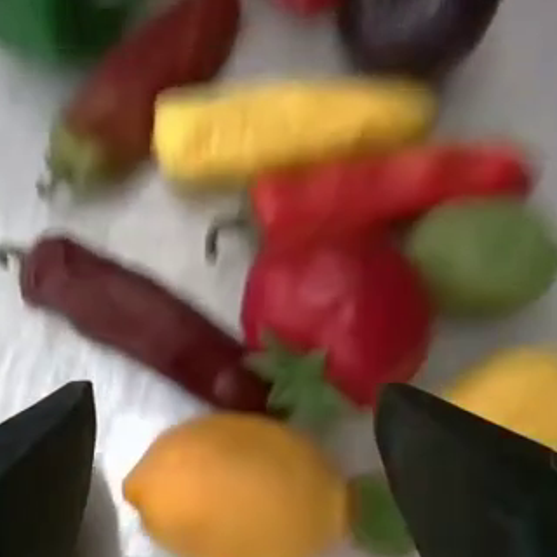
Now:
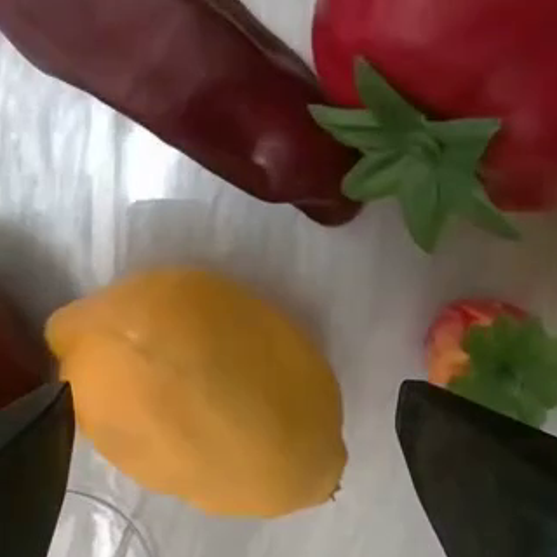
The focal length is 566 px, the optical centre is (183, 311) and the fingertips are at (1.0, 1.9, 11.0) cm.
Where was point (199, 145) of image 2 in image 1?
[184, 377]
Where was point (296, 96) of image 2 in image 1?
[234, 354]
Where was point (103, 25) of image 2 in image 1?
[128, 318]
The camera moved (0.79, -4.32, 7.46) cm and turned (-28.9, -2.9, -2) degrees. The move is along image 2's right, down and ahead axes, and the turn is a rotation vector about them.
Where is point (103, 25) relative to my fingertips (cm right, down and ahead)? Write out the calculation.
Same point in image 1: (128, 318)
Lens distortion: small
Corrected for the turn = (128, 318) rotated by (28.9, 2.9, 2) degrees = (157, 6)
Shift in x = 157 - 103 = 54 px
Pixels from centre = 157 - 183 = -26 px
Depth = (focal length * move right - pixels from centre * move ahead) / shift = (566 * 0.79 - (-26) * 7.46) / 54 = (447.14 - (-193.96)) / 54 = 641.1 / 54 = 11.9 cm
Right of the camera = (x - centre x) * depth / focal length = (103 - 183) * 11.9 / 566 = -1.7 cm
Down from the camera = (y - centre y) * depth / focal length = (25 - 311) * 11.9 / 566 = -6.0 cm
From the fingertips = (right, down, depth) - fingertips = (-1.7, -6.0, 11.9) - (1.0, 1.9, 11.0) = (-2.7, -7.9, 0.9) cm
Between the fingers? no
